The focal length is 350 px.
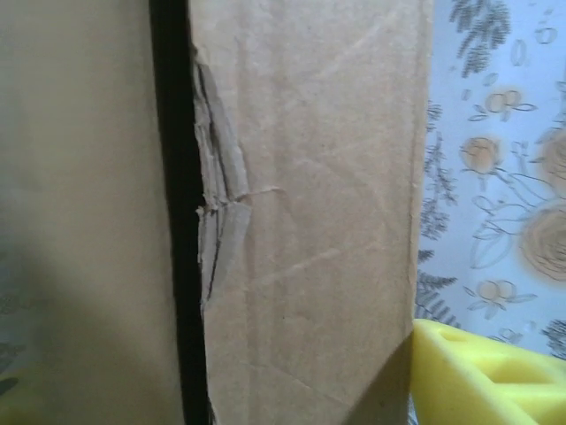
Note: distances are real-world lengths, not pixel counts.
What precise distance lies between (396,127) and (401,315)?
0.043 meters

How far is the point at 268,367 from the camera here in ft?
0.239

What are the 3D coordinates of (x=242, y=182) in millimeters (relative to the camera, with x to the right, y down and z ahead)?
(-8, -6, 64)

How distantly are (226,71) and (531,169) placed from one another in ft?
0.544

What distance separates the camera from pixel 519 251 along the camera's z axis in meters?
0.173

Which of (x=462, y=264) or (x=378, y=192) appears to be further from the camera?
(x=462, y=264)

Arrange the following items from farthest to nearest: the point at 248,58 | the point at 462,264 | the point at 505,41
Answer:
the point at 462,264, the point at 505,41, the point at 248,58

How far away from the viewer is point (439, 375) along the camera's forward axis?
0.231ft

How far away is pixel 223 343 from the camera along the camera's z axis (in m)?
0.069

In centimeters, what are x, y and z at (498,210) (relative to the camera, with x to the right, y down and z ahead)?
(10.9, -0.1, 17.6)

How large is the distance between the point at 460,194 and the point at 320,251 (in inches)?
5.67

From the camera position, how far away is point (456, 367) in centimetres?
6.5

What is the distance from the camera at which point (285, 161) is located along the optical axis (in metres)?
0.066

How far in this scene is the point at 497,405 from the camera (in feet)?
0.179

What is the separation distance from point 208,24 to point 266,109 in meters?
0.017

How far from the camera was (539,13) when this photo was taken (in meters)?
0.153

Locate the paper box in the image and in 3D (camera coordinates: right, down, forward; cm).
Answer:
(309, 221), at (0.5, 0.2, 7.0)

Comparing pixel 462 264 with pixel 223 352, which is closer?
pixel 223 352
